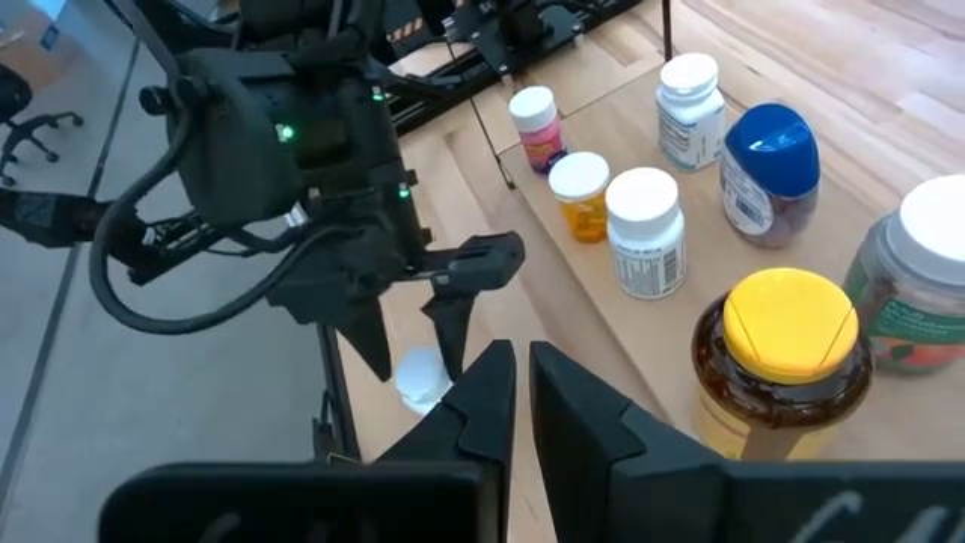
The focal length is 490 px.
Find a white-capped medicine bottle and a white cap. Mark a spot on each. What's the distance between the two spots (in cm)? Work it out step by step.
White-capped medicine bottle: at (644, 216), depth ≈ 29.5 cm
White cap: at (926, 233), depth ≈ 21.4 cm
Difference in the image plane ≈ 9.9 cm
Depth difference = 29.5 - 21.4 = 8.1 cm
Distance = √(difference in the image plane² + depth difference²) = √(9.9² + 8.1²) = 12.8 cm
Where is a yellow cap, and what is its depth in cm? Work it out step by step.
Position in the image: (789, 309)
Opposite edges: (790, 269), (790, 383)
Apparent span = 383 - 269 = 114 px
Actual span ≈ 4.8 cm
Distance from the camera = focal length · actual span / apparent span = 490 · 4.8 / 114 = 20.6 cm
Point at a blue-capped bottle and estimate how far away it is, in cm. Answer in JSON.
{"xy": [772, 160], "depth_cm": 29.3}
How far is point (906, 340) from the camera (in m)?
0.252
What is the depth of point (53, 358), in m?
2.186
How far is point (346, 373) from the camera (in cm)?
48.5
